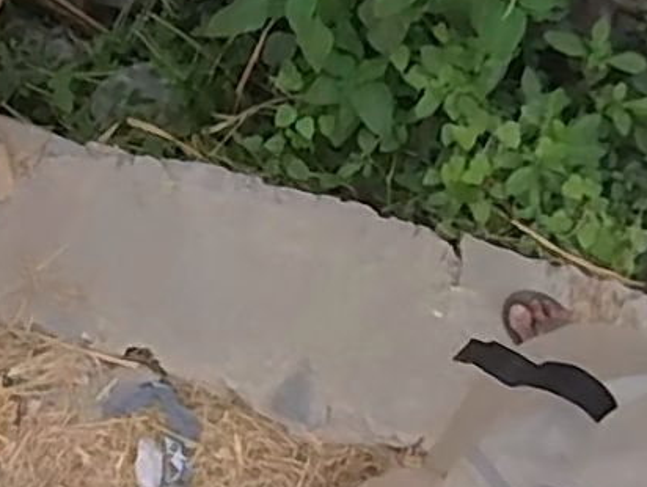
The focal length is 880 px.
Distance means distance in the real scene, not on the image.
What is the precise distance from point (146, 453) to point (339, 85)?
0.747 metres

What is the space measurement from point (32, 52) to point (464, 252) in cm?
136.7

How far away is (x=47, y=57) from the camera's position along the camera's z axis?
2.278 meters

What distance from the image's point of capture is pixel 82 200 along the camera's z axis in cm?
146.7

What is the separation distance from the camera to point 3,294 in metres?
1.397

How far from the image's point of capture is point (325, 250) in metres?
1.494

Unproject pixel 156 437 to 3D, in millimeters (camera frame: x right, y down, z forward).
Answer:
(-270, 308, 1415)

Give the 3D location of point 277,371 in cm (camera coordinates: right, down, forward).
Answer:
(-7.7, 20.2, 142.1)

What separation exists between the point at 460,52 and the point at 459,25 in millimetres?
49

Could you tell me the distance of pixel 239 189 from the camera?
1512mm

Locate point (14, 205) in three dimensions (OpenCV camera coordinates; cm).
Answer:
(-52.5, -6.5, 144.7)

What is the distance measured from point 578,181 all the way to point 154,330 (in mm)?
801

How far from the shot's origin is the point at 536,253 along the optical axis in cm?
158.0

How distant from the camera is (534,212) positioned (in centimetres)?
155.1

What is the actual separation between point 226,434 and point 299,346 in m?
0.181

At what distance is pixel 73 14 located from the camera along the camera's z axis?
2.257m

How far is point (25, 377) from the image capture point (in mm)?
1404

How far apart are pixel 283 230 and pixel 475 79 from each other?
0.472 m
